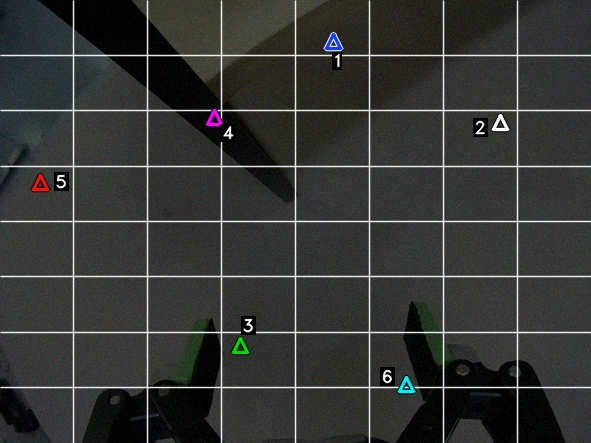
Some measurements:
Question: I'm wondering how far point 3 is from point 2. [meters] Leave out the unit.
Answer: 0.261

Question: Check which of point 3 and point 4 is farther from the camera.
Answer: point 3

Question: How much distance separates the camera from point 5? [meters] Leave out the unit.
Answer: 0.246

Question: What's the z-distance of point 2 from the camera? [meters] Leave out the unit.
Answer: 0.222

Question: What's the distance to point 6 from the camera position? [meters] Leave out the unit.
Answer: 0.209

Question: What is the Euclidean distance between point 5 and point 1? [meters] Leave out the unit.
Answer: 0.292

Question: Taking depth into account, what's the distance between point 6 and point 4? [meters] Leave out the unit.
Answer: 0.203

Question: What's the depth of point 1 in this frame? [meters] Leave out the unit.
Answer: 0.235

